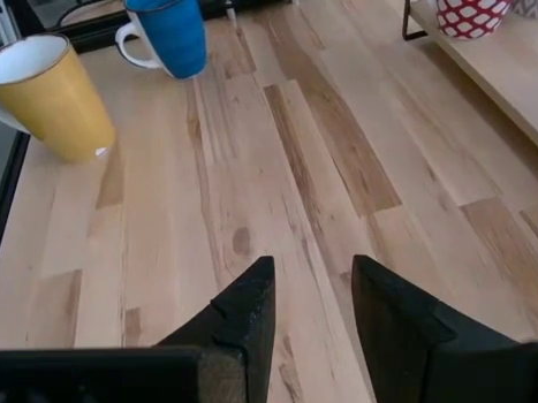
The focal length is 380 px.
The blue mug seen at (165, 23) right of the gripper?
no
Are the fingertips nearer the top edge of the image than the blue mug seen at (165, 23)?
no
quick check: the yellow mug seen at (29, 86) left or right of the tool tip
left
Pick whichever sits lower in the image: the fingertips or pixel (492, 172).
the fingertips
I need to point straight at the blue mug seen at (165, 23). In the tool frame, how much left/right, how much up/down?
left 152mm; up 107mm
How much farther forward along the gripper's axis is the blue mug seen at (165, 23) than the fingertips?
~403mm
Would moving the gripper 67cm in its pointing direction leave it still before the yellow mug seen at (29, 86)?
no
